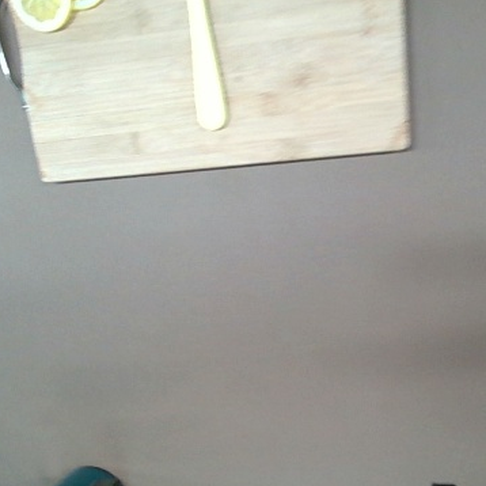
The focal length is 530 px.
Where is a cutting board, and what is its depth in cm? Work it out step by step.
Location: (311, 50)
Edge pixels: (24, 84), (405, 50)
Size in the image = √((405 − 24)² + (84 − 50)²) = 383 px
Physical size ≈ 33.1 cm
Depth = focal length × physical size ÷ size in the image = 530 × 33.1 ÷ 383 = 45.8 cm
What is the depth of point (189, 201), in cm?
48.1
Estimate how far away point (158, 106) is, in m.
0.447
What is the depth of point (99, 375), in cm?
54.2
